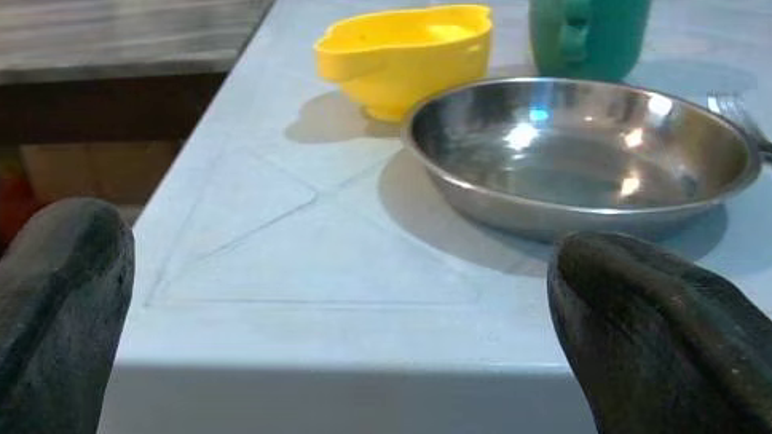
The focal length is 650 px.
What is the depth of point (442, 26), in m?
0.465
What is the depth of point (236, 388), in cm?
23.6
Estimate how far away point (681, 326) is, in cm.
7.1
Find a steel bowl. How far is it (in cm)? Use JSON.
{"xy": [576, 153], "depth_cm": 35.1}
